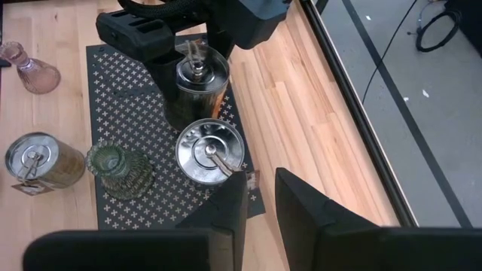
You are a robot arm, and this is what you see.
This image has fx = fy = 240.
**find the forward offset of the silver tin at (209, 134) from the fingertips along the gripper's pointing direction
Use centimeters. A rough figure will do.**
17 centimeters.

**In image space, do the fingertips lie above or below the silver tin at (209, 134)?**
Below.

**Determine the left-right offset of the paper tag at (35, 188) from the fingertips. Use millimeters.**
338 millimeters to the left.

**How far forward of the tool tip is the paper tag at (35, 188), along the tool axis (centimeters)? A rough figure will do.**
24 centimeters.

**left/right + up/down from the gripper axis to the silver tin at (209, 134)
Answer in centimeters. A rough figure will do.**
4 centimeters to the left, 4 centimeters down.

